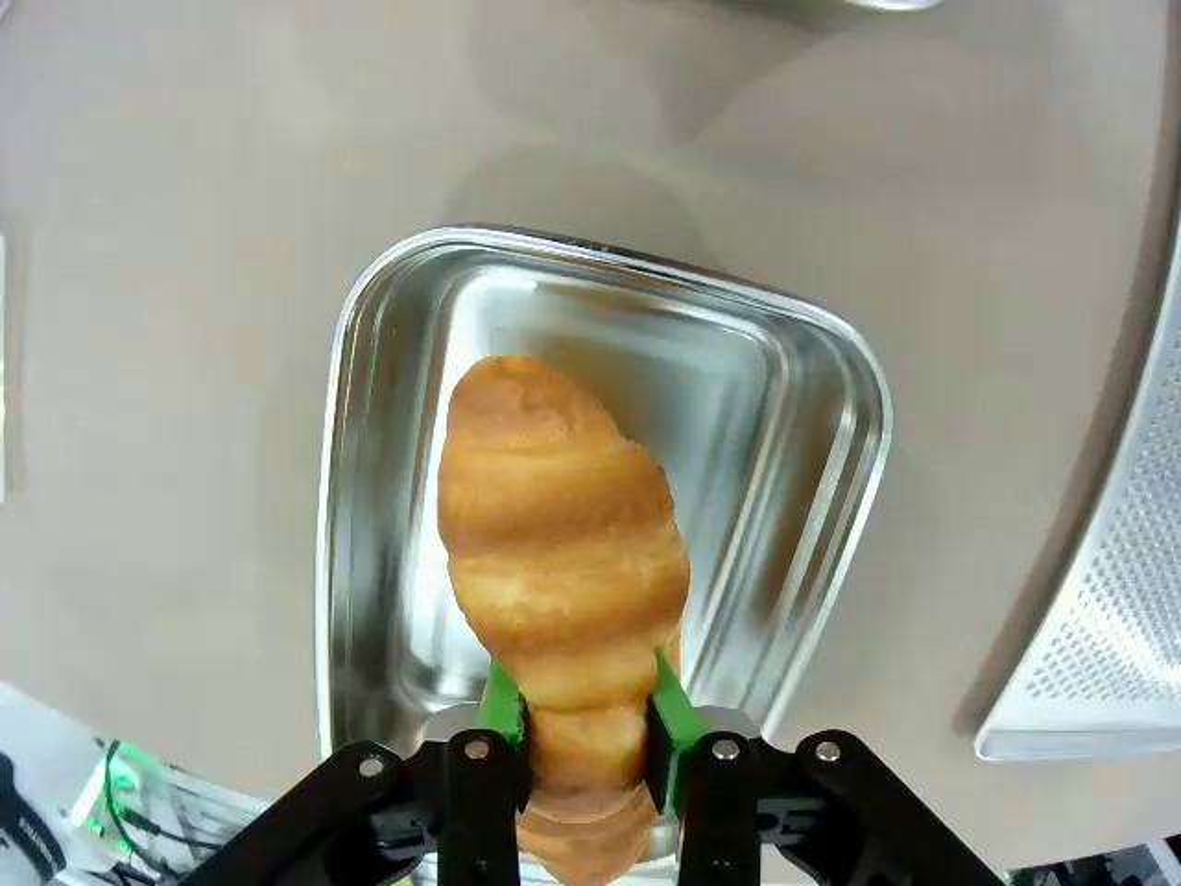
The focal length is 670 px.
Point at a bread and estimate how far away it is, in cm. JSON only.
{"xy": [567, 567], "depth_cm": 11.3}
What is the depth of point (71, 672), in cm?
25.1
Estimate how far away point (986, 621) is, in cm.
23.0
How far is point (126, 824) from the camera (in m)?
0.414
